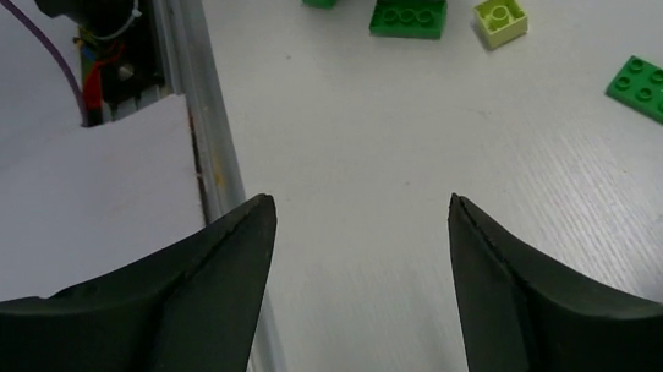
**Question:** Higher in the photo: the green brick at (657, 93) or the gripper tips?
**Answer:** The green brick at (657, 93).

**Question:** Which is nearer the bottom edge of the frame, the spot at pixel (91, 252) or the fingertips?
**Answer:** The spot at pixel (91, 252).

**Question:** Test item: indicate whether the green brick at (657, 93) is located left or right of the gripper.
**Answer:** Right.

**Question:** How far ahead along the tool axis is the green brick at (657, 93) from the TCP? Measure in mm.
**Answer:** 158 millimetres.

